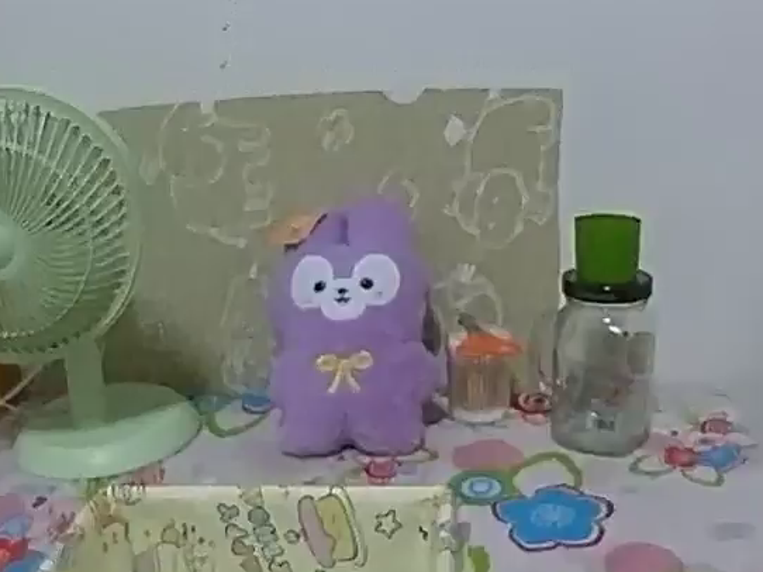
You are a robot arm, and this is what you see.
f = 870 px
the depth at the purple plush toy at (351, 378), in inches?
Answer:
27.0 inches
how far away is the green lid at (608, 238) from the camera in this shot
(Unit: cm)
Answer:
63.8 centimeters
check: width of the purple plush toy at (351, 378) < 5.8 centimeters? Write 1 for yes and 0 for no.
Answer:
0
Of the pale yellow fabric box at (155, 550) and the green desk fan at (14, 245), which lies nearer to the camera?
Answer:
The pale yellow fabric box
